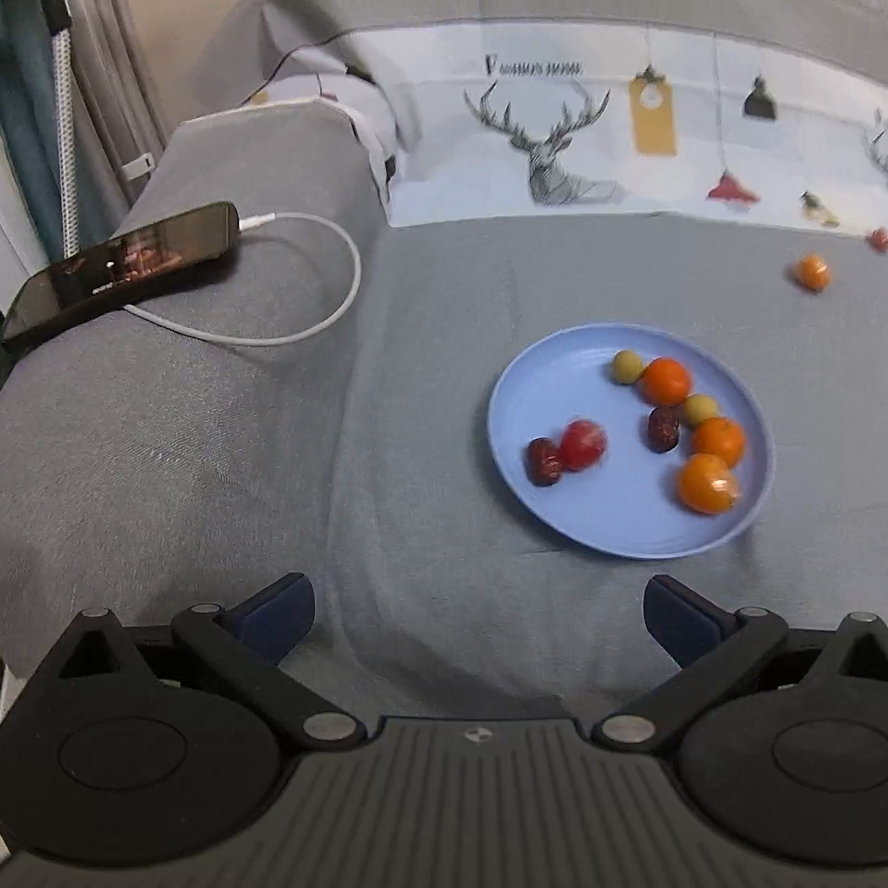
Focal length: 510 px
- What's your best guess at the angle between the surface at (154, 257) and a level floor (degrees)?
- ~8 deg
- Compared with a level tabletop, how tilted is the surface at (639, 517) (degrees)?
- ~0 deg
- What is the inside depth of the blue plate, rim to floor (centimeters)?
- ~2 centimetres
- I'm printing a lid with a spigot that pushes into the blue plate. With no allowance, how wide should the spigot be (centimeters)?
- ~18 centimetres
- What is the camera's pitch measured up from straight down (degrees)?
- ~37 deg
